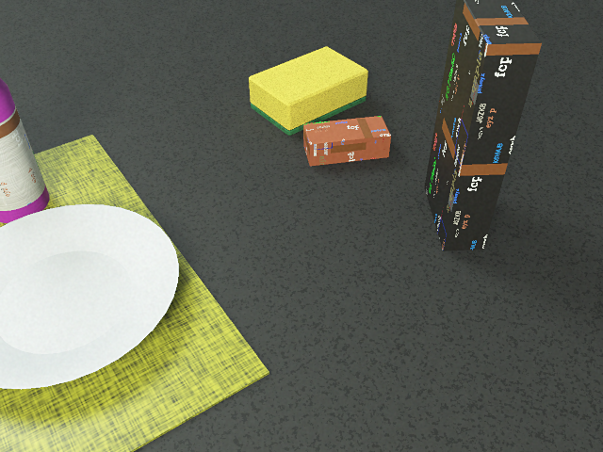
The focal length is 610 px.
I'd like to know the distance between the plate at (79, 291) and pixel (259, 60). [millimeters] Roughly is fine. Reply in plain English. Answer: Measured in 3D, the distance from the plate at (79, 291) to pixel (259, 60) is 401 millimetres.
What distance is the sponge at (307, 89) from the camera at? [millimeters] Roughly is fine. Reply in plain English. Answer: The z-distance from the camera to the sponge at (307, 89) is 641 millimetres.
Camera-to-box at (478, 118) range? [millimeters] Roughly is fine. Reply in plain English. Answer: Along the camera's viewing axis, the box at (478, 118) is 432 millimetres out.
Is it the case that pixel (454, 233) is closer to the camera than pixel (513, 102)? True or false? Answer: False
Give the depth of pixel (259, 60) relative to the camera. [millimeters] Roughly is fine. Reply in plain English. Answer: Pixel (259, 60) is at a depth of 767 millimetres.
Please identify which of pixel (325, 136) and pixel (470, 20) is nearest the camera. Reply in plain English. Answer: Pixel (325, 136) and pixel (470, 20) differ in depth, and the closer of them is pixel (470, 20).
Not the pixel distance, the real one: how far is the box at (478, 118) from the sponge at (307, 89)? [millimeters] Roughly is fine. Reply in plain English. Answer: The box at (478, 118) and the sponge at (307, 89) are 250 millimetres apart.
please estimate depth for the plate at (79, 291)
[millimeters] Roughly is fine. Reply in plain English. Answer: The plate at (79, 291) has a depth from the camera of 486 millimetres.
